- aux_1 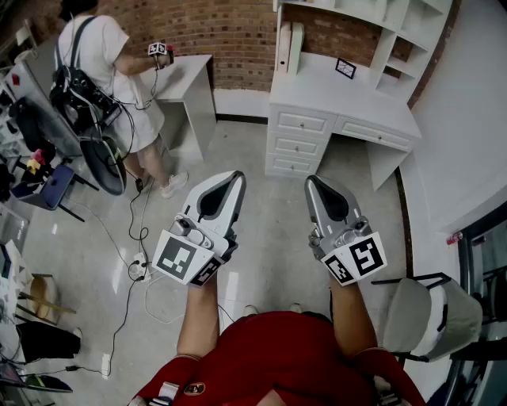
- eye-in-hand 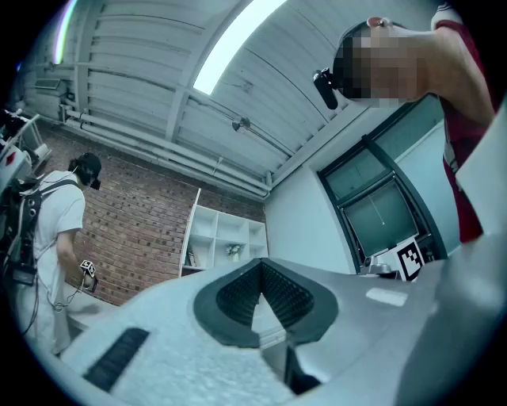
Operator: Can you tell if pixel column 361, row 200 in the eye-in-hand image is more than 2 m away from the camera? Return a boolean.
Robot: false
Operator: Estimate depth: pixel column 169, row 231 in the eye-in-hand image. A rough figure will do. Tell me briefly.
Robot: 1.2 m from the camera.
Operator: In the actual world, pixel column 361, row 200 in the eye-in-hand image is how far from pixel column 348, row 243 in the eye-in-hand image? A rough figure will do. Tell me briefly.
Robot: Somewhere around 0.6 m.
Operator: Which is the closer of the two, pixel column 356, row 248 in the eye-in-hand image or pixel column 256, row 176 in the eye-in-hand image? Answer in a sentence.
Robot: The closer one is pixel column 356, row 248 in the eye-in-hand image.
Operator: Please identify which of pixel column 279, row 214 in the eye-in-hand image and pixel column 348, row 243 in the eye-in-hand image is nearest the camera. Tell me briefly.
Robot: Closer: pixel column 348, row 243 in the eye-in-hand image
